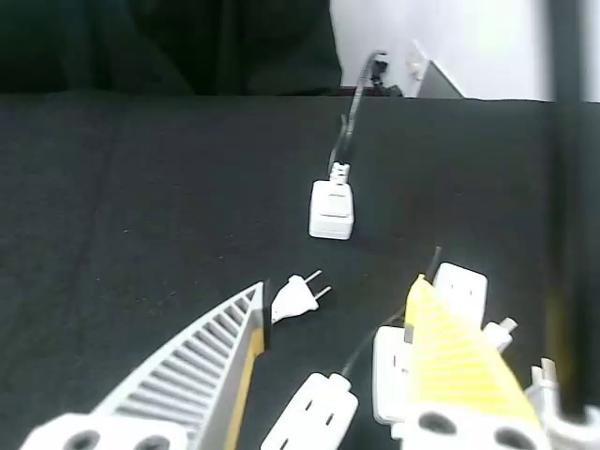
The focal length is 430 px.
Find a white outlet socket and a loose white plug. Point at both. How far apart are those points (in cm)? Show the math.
White outlet socket: at (314, 423), depth ≈ 20.6 cm
Loose white plug: at (294, 296), depth ≈ 26.2 cm
Gap in the image plane ≈ 5.1 cm
Depth gap = 26.2 - 20.6 = 5.6 cm
Distance = sqrt(gap in the image plane^2 + depth gap^2) = sqrt(5.1^2 + 5.6^2) = 7.6 cm
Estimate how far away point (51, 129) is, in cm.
37.3
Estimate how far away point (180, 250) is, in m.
0.295
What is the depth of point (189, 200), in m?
0.330
